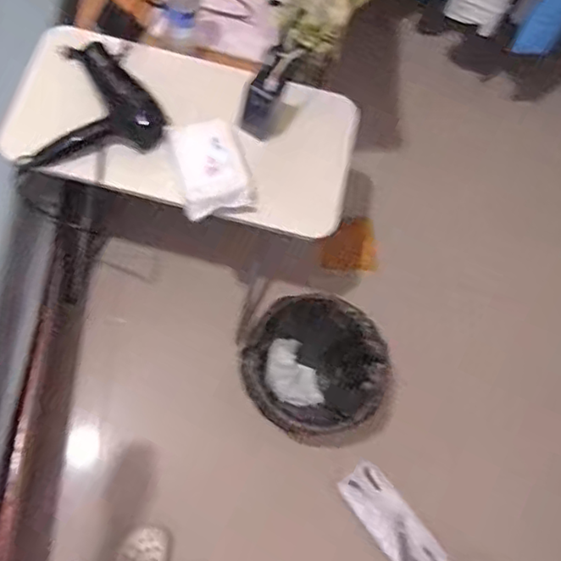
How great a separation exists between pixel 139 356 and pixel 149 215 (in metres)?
0.35

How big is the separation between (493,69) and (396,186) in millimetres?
466

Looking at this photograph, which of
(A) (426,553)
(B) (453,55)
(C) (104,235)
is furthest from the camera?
(B) (453,55)

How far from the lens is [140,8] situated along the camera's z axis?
1116 mm

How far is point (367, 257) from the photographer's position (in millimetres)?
1563

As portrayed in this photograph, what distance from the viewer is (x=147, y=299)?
4.964ft

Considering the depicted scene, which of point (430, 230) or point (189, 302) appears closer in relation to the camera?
point (189, 302)

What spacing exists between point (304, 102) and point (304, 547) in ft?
3.09

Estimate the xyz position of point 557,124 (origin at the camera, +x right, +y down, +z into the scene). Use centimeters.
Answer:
(82.6, -47.3, 192.4)

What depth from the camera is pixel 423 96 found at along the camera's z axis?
6.497 feet

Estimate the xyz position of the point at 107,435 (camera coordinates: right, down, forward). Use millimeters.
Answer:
(-407, 360, 1430)

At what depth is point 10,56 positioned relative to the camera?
110.2 cm

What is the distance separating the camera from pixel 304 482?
55.92 inches

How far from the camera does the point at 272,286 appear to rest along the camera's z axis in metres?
1.48

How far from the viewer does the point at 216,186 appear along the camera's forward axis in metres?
0.98

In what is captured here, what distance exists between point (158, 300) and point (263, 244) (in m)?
0.30

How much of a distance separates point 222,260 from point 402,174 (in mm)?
855

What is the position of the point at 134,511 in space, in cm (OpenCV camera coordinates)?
(-31.6, 49.3, 132.8)

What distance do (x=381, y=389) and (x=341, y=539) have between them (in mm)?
394

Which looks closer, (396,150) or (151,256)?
(151,256)

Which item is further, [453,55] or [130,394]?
[453,55]

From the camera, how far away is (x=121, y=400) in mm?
1449

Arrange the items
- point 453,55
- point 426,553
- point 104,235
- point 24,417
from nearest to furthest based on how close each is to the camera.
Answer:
1. point 24,417
2. point 426,553
3. point 104,235
4. point 453,55
